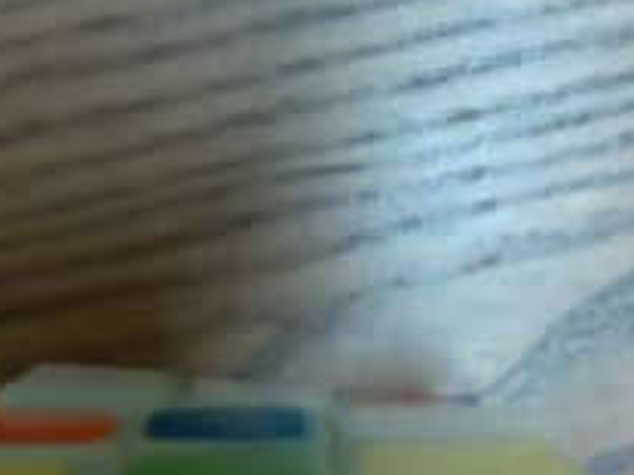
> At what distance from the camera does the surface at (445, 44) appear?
12.5 cm
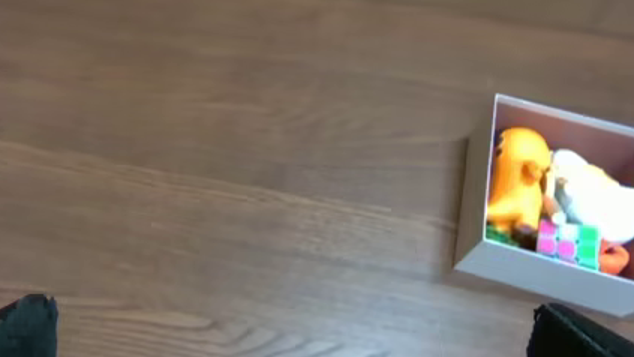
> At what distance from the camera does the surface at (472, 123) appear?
67.2 cm
